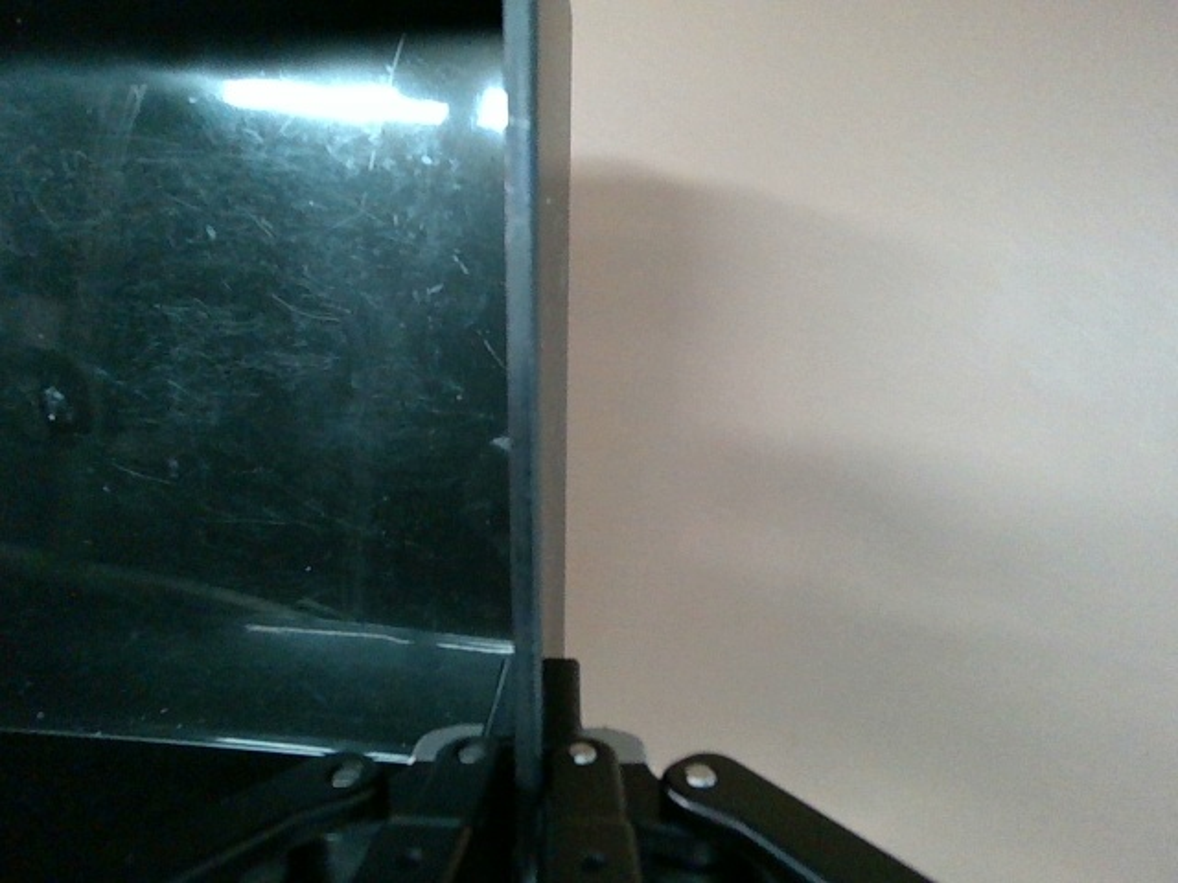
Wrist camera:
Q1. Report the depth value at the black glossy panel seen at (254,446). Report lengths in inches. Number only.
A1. 8.0

